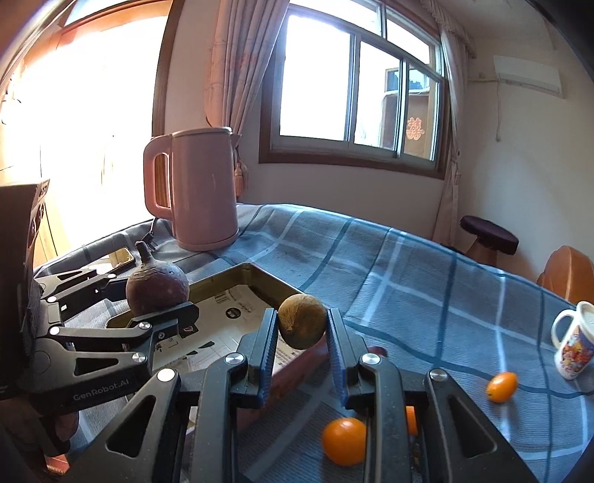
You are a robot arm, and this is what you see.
Q1. To get the brown fruit @ (302,314) onto the orange @ (343,436), is the required image direction down or up?
A1. down

Q2. From what you can see, is the brown fruit @ (302,314) narrow enough to fit between fingers opened to 40 millimetres?
A2. yes

